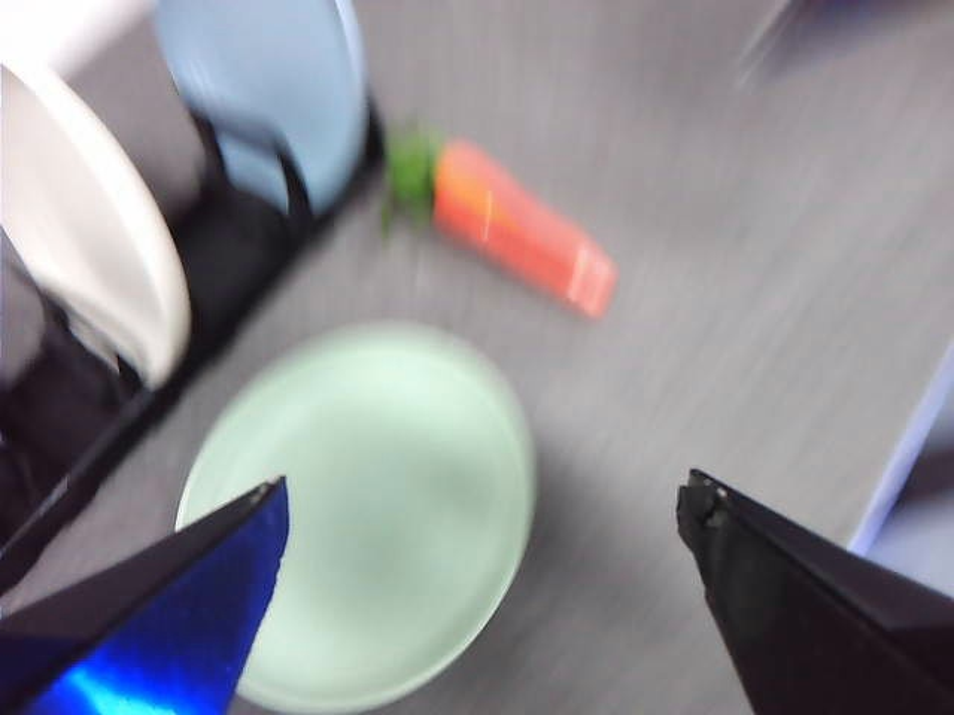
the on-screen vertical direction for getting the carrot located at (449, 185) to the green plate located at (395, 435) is down
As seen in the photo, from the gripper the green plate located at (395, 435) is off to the left.
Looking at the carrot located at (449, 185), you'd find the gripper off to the right in this shot.
